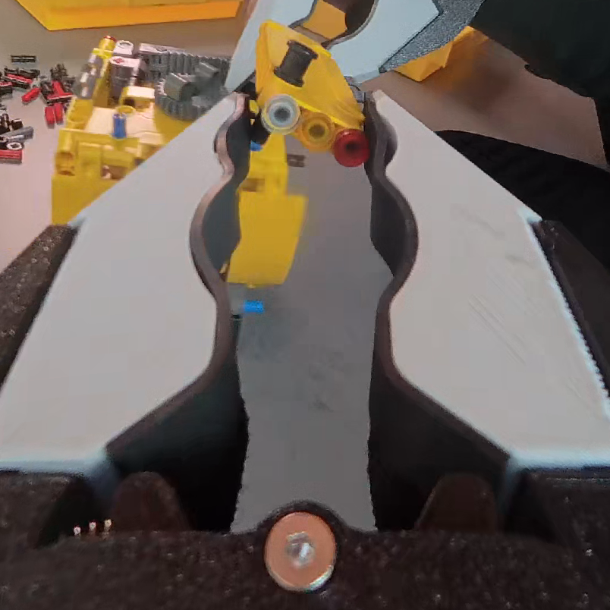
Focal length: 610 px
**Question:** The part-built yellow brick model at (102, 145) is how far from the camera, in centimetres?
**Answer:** I'd estimate 20.2cm.

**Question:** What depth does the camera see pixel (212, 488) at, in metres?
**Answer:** 0.234m or so.

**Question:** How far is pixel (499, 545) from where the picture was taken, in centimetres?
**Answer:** It's roughly 5.9cm from the lens.

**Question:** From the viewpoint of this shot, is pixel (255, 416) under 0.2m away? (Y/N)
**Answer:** N.

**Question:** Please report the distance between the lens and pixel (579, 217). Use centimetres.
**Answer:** The depth is 40.6cm.

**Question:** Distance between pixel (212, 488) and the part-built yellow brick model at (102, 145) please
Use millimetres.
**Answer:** Roughly 125mm in a straight line.

